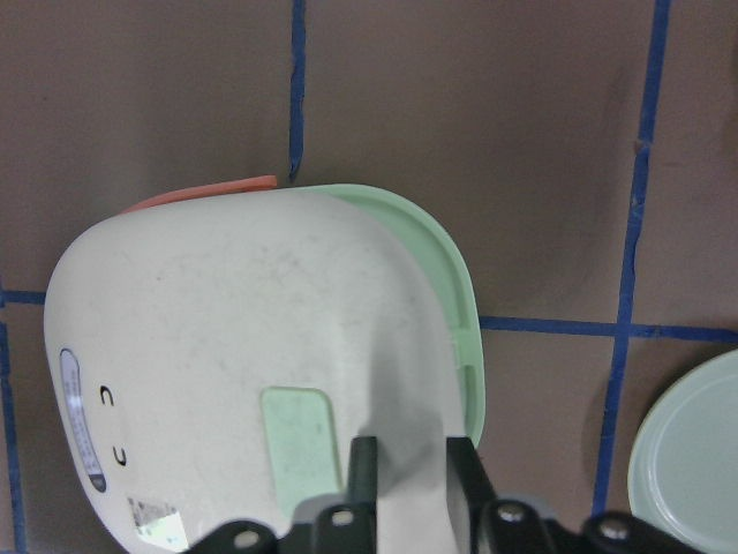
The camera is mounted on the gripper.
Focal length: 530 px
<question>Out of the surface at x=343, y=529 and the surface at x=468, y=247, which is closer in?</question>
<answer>the surface at x=343, y=529</answer>
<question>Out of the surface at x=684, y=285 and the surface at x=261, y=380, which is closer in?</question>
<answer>the surface at x=261, y=380</answer>
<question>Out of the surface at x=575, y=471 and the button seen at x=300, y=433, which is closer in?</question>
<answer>the button seen at x=300, y=433</answer>
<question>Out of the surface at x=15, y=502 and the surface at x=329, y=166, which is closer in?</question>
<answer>the surface at x=329, y=166</answer>
